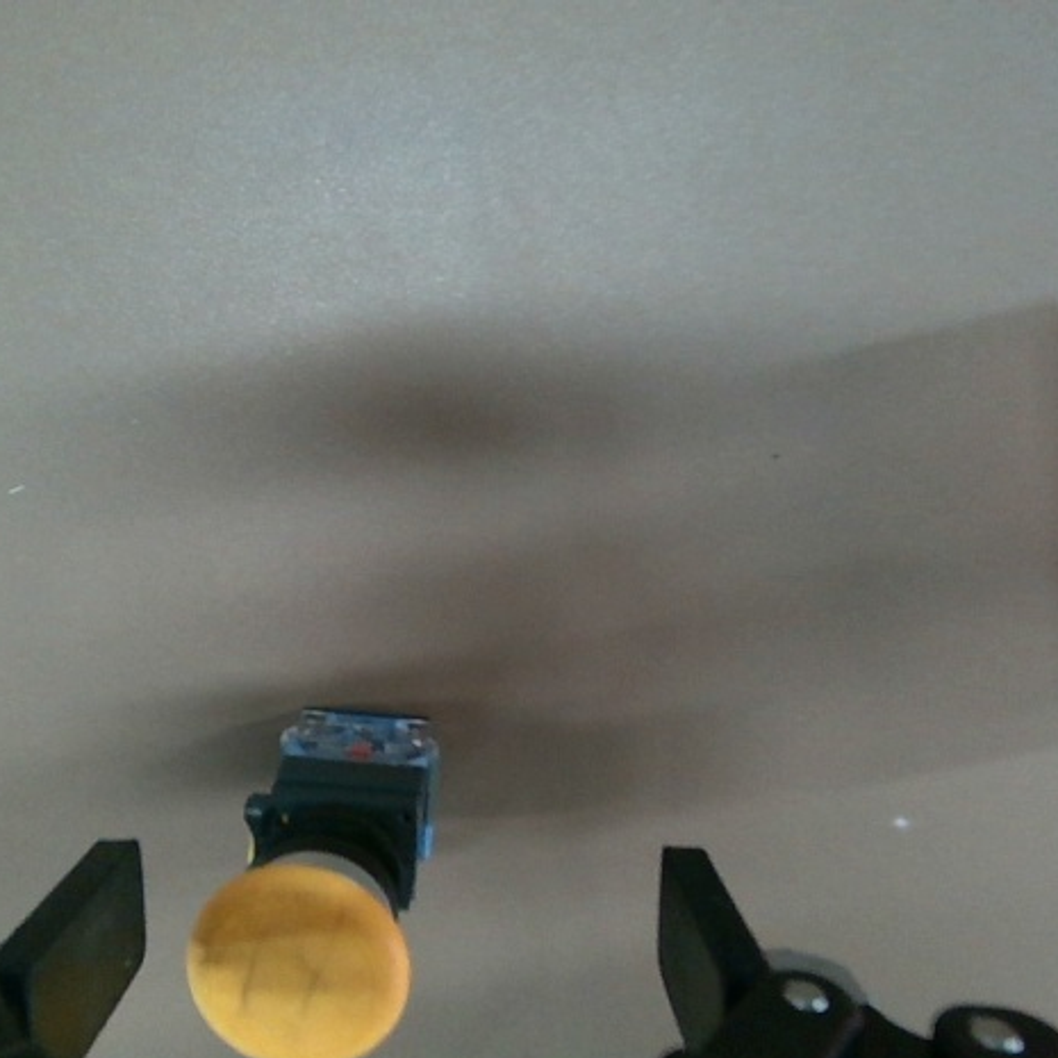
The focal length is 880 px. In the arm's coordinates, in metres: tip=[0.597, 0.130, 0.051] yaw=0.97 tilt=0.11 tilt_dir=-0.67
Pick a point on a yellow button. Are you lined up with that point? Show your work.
Yellow button: at (296, 954)
Going straight down, the gripper lands at: (416, 808)
Offset right in the image ≈ -0.018 m
Offset up in the image ≈ -0.005 m
Image right, in the arm's axes = (cos(yaw), sin(yaw)) = (cos(0.97), sin(0.97)) = (0.565, 0.825)
Image up, in the arm's axes = (-sin(yaw), cos(yaw)) = (-0.825, 0.565)
Move = offset right · image right + offset up · image up = -0.018 · (0.565, 0.825) + (-0.005) · (-0.825, 0.565) = (-0.006, -0.018) m
New position = tip + move = (0.597, 0.130) + (-0.006, -0.018) = (0.591, 0.112) m
Length of the move = √((-0.006)² + (-0.018)²) = 0.019 m
Lined up (within 0.02 m)? 0.019 < 0.02, so yes
